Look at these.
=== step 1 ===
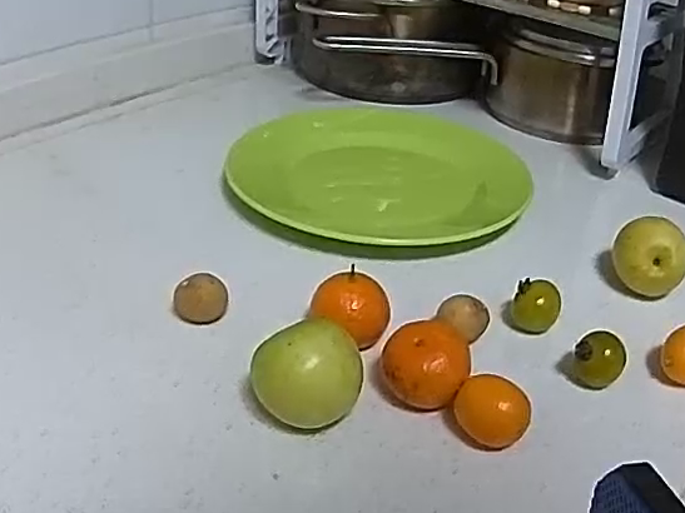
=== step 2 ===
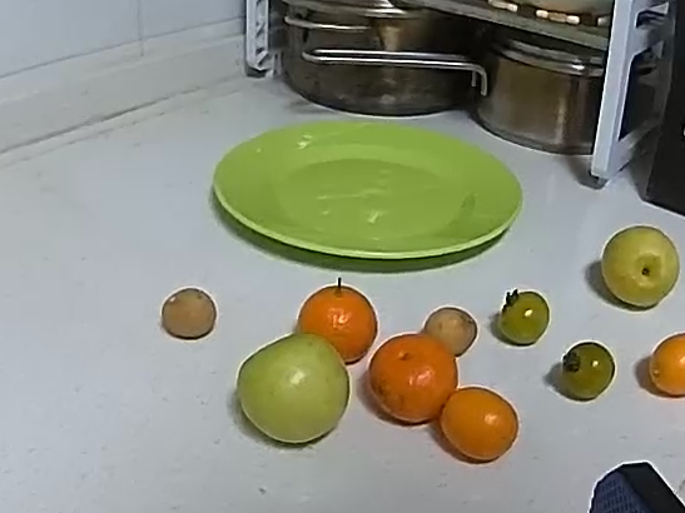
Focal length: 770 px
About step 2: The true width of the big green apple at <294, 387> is 2.0 inches.
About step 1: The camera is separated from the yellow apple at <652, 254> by 16.5 inches.
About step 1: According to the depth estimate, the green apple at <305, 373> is 12.8 inches from the camera.
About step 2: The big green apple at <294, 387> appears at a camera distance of 12.9 inches.
